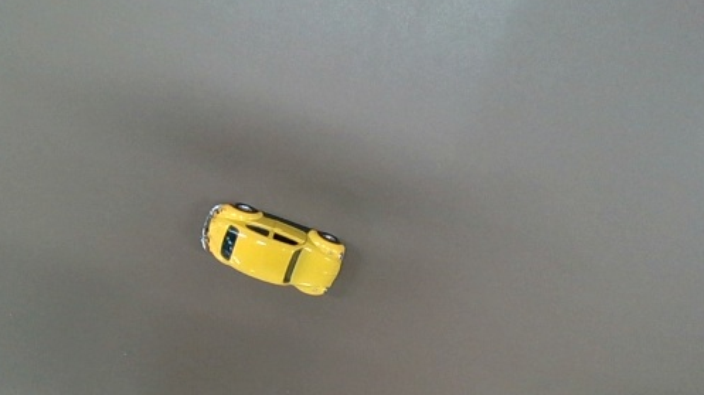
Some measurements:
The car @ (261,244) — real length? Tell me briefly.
Approximately 0.108 meters.

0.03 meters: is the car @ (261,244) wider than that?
yes

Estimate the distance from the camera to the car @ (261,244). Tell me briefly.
0.400 meters from the camera.

